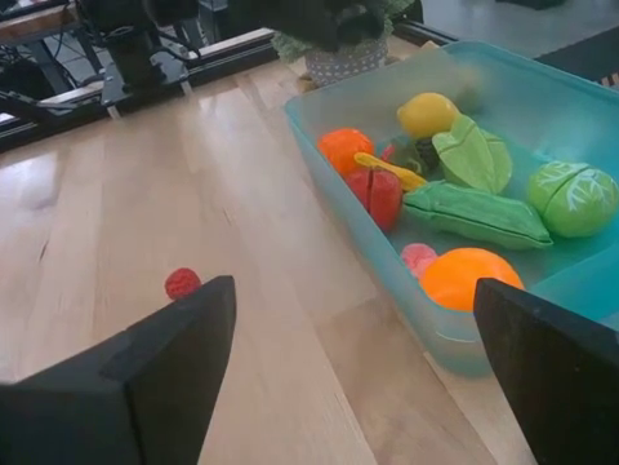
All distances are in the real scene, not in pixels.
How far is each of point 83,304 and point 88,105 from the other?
0.394 m

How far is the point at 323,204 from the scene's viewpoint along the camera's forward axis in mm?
351

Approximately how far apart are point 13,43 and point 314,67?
5.523 feet

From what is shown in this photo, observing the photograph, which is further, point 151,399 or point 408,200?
point 408,200

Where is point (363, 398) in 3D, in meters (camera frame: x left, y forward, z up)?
(-0.029, 0.222, -0.088)

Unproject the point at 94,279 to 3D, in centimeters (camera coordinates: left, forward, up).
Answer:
(17.4, 34.1, -3.8)

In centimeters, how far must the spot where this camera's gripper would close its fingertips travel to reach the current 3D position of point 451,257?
12.6

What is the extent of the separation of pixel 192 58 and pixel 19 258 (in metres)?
0.405

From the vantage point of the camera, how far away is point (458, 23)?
126.71 inches

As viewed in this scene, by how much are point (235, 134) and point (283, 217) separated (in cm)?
17.8

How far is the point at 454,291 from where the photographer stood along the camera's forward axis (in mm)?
205

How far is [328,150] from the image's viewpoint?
341 millimetres

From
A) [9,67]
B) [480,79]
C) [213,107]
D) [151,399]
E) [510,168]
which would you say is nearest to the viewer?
[151,399]

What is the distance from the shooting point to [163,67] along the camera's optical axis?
2.065 feet

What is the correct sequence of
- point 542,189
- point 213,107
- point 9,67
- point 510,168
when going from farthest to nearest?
1. point 9,67
2. point 213,107
3. point 510,168
4. point 542,189

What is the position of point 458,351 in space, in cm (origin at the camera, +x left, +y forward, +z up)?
(-7.2, 20.1, -5.8)

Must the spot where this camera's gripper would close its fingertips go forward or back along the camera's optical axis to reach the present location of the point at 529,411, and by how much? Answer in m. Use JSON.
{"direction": "back", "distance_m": 0.025}

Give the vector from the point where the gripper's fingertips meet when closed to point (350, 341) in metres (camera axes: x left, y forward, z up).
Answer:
(-0.011, 0.140, -0.047)

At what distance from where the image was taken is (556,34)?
270.1cm

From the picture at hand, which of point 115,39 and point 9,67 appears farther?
point 9,67

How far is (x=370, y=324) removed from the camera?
25.5 cm

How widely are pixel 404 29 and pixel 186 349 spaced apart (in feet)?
2.028

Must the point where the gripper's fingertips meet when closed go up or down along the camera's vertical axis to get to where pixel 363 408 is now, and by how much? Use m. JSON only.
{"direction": "down", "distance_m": 0.074}

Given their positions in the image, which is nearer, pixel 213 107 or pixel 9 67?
pixel 213 107

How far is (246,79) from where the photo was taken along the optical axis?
615mm

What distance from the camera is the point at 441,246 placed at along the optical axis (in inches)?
11.16

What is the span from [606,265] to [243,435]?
19.5 cm
